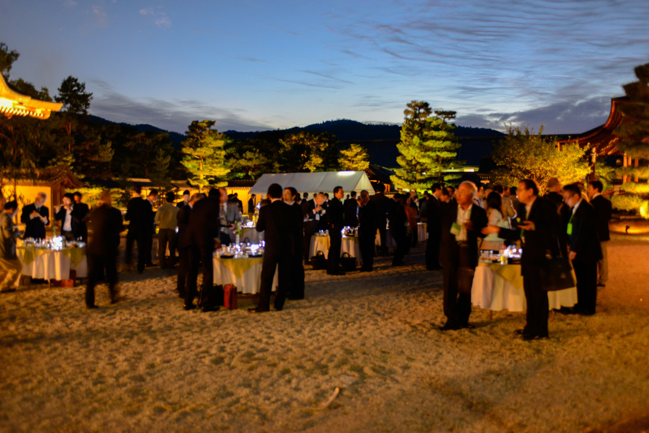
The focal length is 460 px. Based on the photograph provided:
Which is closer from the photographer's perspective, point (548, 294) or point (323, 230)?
point (548, 294)

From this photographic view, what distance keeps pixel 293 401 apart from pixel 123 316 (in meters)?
3.34

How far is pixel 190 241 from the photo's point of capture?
19.8 feet

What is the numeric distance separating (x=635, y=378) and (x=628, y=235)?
15.0m

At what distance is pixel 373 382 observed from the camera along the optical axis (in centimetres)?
388

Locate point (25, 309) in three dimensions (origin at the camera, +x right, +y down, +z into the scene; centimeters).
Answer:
(-405, 126, 622)

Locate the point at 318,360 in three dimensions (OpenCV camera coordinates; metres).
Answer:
(-0.06, 1.37, 4.37)

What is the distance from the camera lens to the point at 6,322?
5613 mm

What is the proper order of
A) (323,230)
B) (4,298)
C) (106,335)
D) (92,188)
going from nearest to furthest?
(106,335) → (4,298) → (323,230) → (92,188)

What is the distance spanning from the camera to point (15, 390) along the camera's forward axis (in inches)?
143

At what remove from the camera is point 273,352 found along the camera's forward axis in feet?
15.1

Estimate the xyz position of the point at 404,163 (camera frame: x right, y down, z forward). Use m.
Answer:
(5.73, -3.84, 32.94)

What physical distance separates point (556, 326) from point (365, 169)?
37.1 metres

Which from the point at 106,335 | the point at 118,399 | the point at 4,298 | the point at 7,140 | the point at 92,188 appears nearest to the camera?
the point at 118,399

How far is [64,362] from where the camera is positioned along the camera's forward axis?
168 inches

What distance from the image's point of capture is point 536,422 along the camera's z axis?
3.13 meters

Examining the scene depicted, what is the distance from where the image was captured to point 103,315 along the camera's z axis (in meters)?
5.92

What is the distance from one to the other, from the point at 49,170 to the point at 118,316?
65.1 ft

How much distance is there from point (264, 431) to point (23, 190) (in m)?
23.6

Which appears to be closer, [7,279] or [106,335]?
[106,335]

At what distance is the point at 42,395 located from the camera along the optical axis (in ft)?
11.7

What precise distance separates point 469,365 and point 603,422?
48.4 inches
